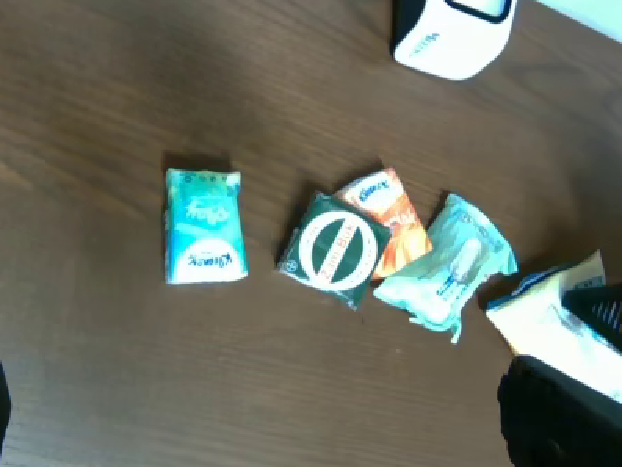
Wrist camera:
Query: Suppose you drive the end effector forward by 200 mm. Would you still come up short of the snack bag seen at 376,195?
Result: Yep.
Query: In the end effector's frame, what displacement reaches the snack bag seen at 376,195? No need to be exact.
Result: Right 96 mm / down 91 mm / forward 282 mm.
